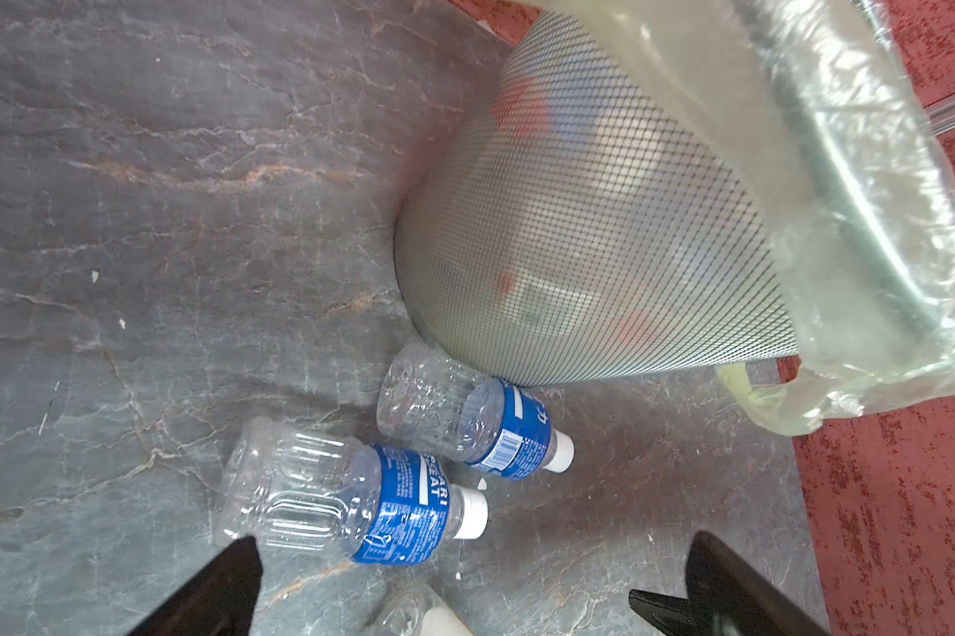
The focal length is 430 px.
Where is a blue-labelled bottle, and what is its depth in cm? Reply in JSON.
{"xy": [458, 415], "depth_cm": 29.3}
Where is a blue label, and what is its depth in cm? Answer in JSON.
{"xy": [403, 541], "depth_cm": 25.0}
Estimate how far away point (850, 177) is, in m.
0.12
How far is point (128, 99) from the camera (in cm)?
27.9
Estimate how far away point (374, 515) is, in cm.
24.1
